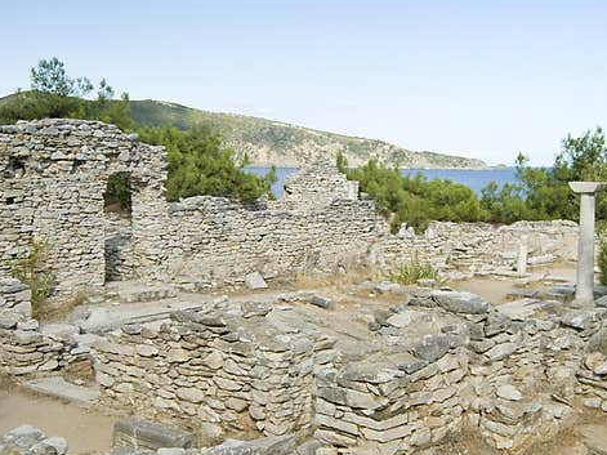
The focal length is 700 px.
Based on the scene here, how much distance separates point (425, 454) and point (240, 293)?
419 inches

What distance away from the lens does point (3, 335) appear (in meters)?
10.2

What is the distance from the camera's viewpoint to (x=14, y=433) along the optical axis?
5785 mm

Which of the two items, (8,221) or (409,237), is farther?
(409,237)

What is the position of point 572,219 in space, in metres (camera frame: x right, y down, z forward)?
(10.27, -0.29, 26.20)

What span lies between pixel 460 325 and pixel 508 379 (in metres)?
0.86

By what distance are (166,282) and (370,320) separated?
601 centimetres

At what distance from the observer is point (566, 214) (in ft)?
87.0

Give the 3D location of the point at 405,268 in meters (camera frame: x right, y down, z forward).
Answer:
(2.81, 1.14, 19.06)

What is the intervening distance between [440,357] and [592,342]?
346 centimetres

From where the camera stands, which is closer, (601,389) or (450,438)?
(450,438)

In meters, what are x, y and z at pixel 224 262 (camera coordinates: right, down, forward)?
(-2.08, 0.94, 18.72)

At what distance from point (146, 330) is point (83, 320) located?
17.0 ft

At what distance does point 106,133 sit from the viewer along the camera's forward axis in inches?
643

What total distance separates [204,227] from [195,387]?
1043 centimetres

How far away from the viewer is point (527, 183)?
90.4 feet

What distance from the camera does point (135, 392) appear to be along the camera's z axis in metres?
8.60

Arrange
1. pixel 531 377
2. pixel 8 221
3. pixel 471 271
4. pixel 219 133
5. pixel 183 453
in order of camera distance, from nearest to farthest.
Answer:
pixel 183 453, pixel 531 377, pixel 8 221, pixel 471 271, pixel 219 133

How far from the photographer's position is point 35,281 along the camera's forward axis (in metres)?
14.6

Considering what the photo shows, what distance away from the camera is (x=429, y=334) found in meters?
7.36

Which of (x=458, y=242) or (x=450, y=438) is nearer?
(x=450, y=438)

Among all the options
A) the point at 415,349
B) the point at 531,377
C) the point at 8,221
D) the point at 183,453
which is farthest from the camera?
the point at 8,221

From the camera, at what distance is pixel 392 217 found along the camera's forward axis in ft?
85.3
